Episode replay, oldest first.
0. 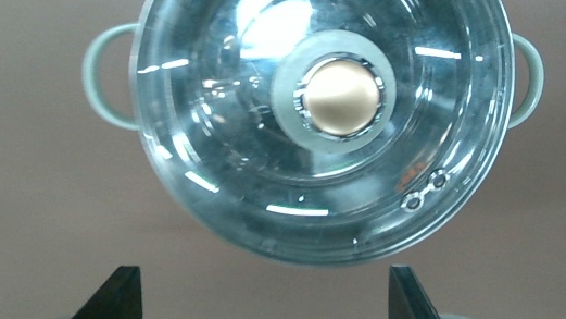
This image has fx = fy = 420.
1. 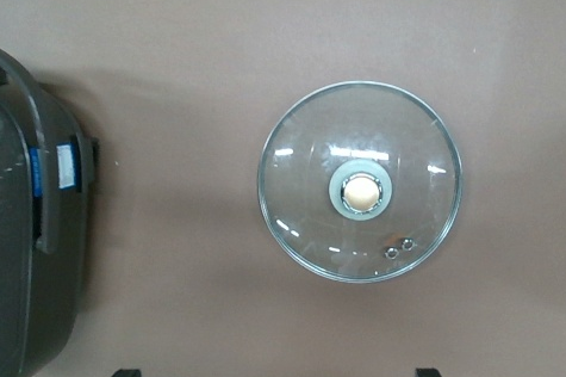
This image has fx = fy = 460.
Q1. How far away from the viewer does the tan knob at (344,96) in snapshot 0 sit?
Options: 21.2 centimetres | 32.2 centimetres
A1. 21.2 centimetres

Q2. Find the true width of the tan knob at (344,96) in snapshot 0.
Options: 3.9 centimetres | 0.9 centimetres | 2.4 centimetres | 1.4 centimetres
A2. 3.9 centimetres

